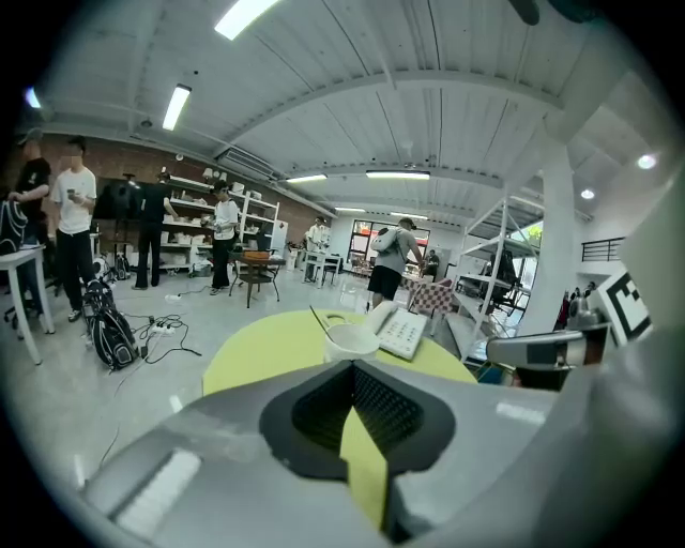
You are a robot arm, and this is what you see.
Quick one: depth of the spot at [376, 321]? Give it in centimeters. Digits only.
43
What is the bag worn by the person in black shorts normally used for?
Carrying belongings on the back
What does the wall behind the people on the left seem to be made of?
Brick
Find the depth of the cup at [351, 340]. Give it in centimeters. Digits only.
29
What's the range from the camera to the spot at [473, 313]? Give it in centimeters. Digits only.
143
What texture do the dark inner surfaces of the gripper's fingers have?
They have a bumpy texture of small raised dots in a grid.
